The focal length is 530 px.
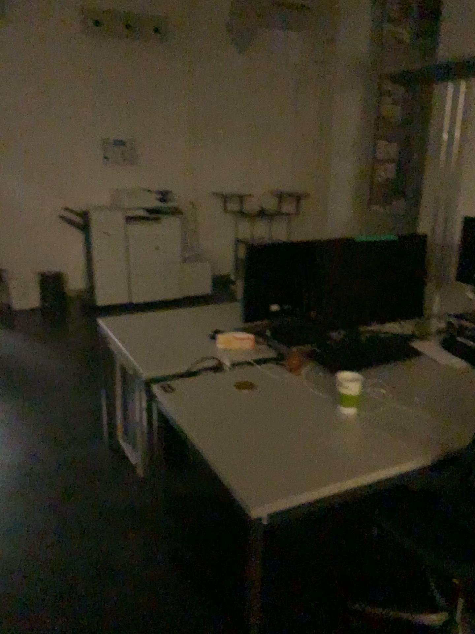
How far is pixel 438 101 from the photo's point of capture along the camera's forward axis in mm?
3631

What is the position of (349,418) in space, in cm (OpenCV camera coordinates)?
(36, 35, 172)

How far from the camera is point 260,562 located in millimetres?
1998

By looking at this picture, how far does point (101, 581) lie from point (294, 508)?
3.23 ft

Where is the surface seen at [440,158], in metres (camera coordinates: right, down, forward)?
(1.39, -1.03, 3.63)

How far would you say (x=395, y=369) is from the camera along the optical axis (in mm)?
2123

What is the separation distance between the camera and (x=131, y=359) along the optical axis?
93.3 inches

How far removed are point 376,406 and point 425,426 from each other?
0.18 meters

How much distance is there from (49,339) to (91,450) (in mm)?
2142

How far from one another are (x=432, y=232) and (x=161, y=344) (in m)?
2.21

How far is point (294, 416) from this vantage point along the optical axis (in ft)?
5.70

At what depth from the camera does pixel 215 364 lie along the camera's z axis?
7.13 feet

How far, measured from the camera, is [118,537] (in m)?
2.22

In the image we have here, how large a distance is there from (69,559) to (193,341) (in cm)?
101

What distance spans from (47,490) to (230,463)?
1.44 meters

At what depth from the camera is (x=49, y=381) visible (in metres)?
3.71

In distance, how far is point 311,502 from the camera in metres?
1.36

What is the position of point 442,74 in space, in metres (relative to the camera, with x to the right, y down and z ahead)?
(0.89, -1.02, 2.31)
